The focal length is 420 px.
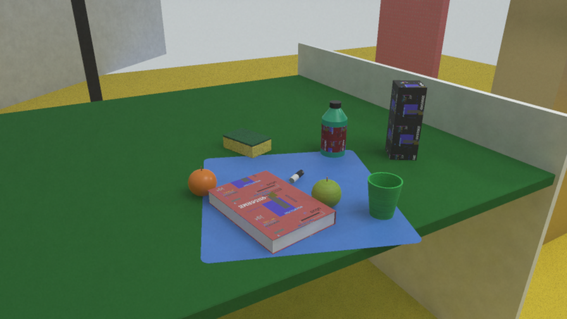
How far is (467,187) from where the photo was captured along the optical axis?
3.117ft

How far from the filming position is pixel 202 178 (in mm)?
877

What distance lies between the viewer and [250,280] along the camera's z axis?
664mm

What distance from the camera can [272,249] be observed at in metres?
0.72

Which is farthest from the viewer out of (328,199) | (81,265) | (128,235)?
(328,199)

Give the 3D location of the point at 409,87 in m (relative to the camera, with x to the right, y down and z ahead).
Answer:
(0.303, -0.172, 1.002)

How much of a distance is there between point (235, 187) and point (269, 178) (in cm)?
8.2

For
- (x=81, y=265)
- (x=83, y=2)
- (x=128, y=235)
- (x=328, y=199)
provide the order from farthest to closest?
(x=83, y=2) > (x=328, y=199) > (x=128, y=235) > (x=81, y=265)

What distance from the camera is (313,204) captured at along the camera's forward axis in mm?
818

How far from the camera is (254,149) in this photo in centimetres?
108.1

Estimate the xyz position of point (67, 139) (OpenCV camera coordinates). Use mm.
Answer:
(-623, -57, 1203)

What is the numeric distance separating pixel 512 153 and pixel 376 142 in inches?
13.78

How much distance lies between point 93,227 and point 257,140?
46.0cm

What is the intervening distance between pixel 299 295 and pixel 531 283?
0.91 metres

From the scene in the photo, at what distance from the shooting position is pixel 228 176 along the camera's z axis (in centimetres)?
99.4

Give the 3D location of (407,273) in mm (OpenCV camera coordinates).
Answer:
(463, 427, 1562)

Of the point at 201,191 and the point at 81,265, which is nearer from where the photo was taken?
the point at 81,265

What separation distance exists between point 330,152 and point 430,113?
0.42 metres

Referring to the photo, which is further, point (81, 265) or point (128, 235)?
point (128, 235)

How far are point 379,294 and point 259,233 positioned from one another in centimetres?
99.6

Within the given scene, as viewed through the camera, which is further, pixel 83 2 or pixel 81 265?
pixel 83 2

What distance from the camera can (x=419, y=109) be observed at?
1024 millimetres

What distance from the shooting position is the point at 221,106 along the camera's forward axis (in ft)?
4.92
